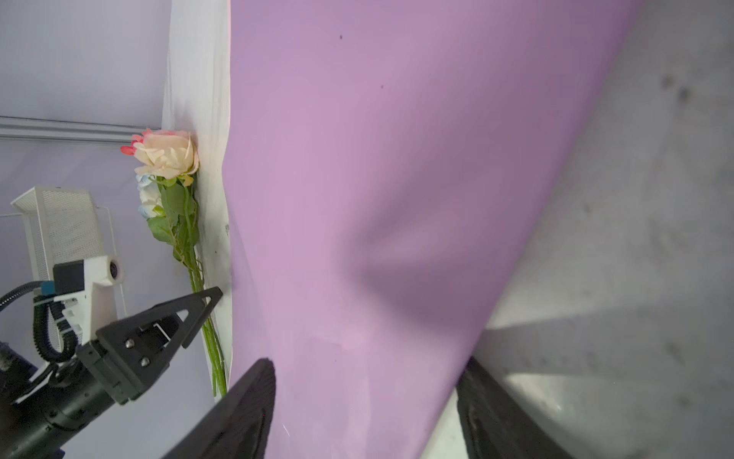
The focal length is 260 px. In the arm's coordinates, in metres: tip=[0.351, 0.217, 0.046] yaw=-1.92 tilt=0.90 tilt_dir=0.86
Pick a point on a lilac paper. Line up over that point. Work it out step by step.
Lilac paper: at (409, 110)
Spot straight below the gripper: (407, 337)
Error right in the picture ≈ 0.005 m
Error up in the picture ≈ 0.086 m
Picture right, in the arm's axes = (cos(yaw), sin(yaw)) = (cos(-1.92), sin(-1.92)) = (-0.342, -0.940)
Picture up, in the arm's axes = (-sin(yaw), cos(yaw)) = (0.940, -0.342)
Move = error right × picture right + error up × picture up = 0.005 × (-0.342, -0.940) + 0.086 × (0.940, -0.342) = (0.079, -0.034) m
Target = tip + move = (0.351, 0.217) + (0.079, -0.034) = (0.430, 0.183) m
Length of the move = √(0.079² + (-0.034)²) = 0.086 m
Lined up before the move (within 0.02 m)? 0.086 ≥ 0.02, so no
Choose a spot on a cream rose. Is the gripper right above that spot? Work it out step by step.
Cream rose: at (164, 150)
Spot straight below the gripper: (407, 337)
Error right in the picture ≈ -0.364 m
Error up in the picture ≈ 0.090 m
Picture right, in the arm's axes = (cos(yaw), sin(yaw)) = (cos(-1.92), sin(-1.92)) = (-0.342, -0.940)
Picture up, in the arm's axes = (-sin(yaw), cos(yaw)) = (0.940, -0.342)
Move = error right × picture right + error up × picture up = -0.364 × (-0.342, -0.940) + 0.090 × (0.940, -0.342) = (0.209, 0.311) m
Target = tip + move = (0.351, 0.217) + (0.209, 0.311) = (0.560, 0.528) m
Length of the move = √(0.209² + 0.311²) = 0.375 m
Lined up (within 0.02 m)? 0.375 ≥ 0.02, so no
